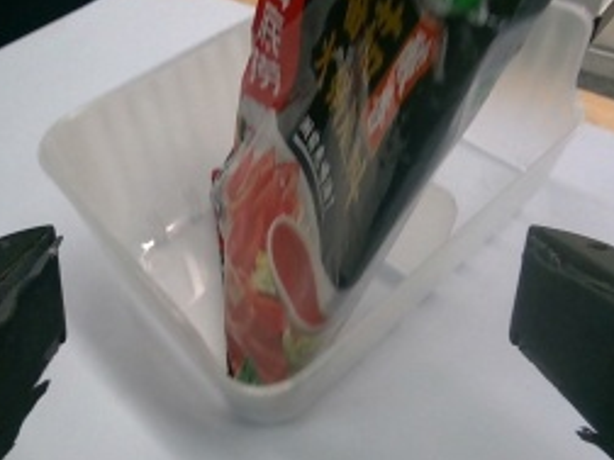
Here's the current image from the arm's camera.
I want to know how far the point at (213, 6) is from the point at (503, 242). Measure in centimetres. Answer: ~33.8 cm
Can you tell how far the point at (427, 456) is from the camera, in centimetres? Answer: ~21.9 cm
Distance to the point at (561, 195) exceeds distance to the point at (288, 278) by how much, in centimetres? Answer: ~12.9 cm
